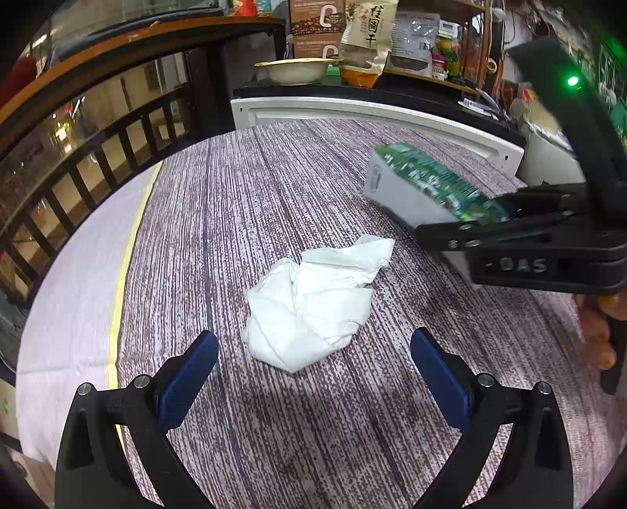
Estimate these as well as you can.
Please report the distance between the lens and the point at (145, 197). 24.9 cm
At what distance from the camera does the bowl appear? 44.1 cm
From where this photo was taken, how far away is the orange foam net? No orange foam net in view
